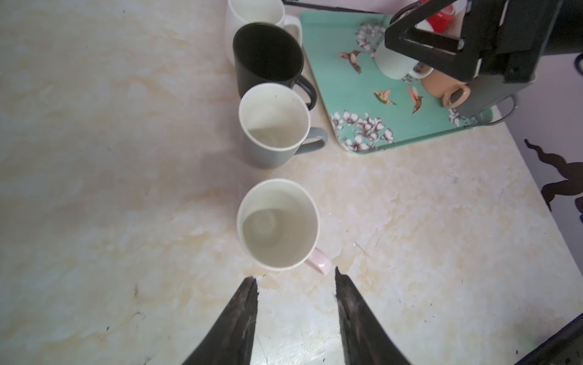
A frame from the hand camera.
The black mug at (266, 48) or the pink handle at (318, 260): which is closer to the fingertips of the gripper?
pink handle
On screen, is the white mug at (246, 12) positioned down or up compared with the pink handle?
up
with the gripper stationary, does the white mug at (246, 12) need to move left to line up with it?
no
